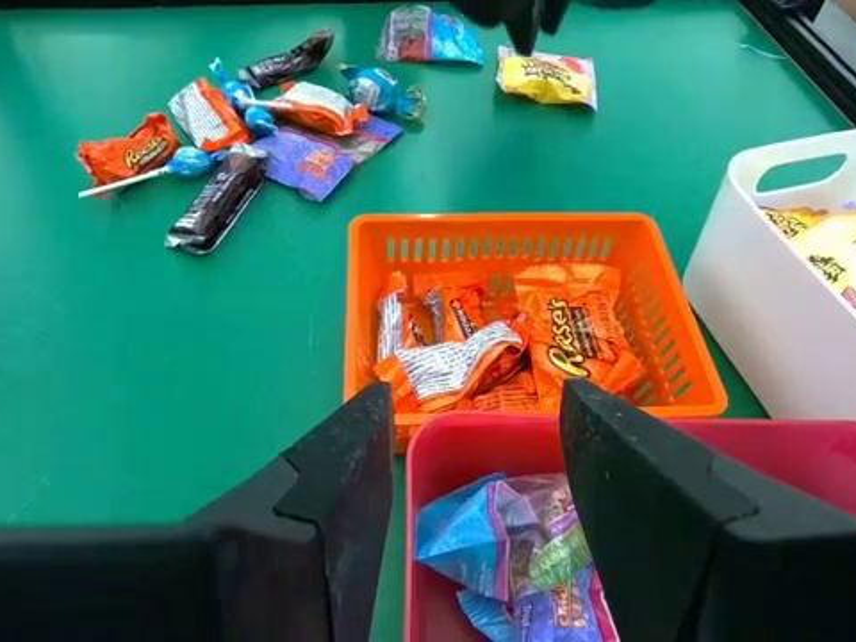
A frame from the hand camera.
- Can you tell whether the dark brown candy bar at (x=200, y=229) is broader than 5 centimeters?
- no
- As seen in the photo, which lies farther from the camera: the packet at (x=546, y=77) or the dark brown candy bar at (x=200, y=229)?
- the packet
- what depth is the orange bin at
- 29.5 centimeters
